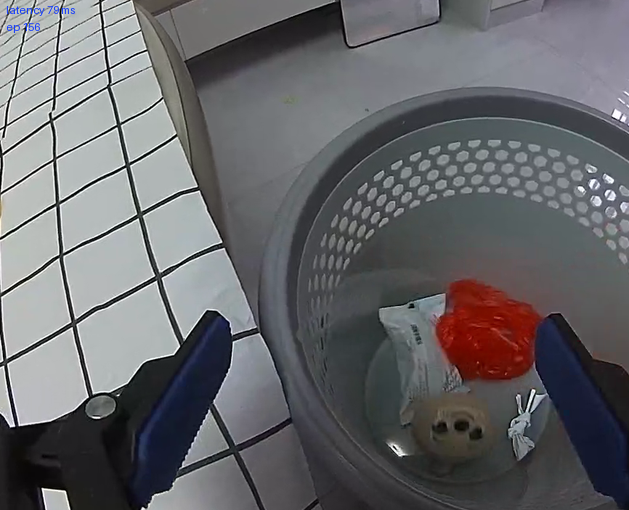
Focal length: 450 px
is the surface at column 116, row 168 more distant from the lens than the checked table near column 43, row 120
no
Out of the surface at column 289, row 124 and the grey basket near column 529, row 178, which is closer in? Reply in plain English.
The grey basket near column 529, row 178 is closest.
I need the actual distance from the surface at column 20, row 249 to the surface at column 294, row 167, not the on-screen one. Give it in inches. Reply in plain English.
I get 39.3 in.
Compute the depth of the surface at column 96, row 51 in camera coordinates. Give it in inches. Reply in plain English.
Roughly 11.7 in from the viewpoint.
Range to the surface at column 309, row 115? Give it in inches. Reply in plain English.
50.1 in, roughly.
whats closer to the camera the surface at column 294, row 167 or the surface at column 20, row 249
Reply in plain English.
That would be the surface at column 20, row 249.
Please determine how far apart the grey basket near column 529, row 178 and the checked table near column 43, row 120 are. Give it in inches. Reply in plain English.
They're about 13.9 in apart.
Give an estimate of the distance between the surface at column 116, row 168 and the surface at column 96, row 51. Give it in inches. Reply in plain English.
About 5.9 in apart.
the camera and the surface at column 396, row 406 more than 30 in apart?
no
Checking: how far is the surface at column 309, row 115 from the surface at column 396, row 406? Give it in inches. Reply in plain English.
Around 41.1 in, point to point.
